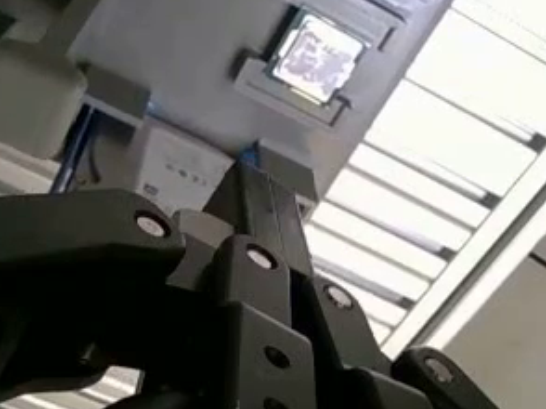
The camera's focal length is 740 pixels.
How wide do my fingers need to spread to hold the square silver processor located at 318,56? A rough figure will do. Write numbers in words. -> four centimetres
